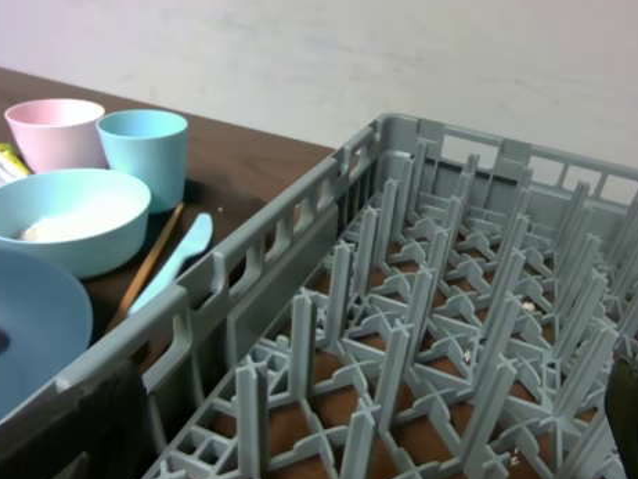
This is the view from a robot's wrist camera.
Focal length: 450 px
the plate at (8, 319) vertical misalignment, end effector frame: down: 104mm
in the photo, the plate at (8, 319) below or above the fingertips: above
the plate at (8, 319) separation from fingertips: 318mm
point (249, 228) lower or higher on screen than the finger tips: higher
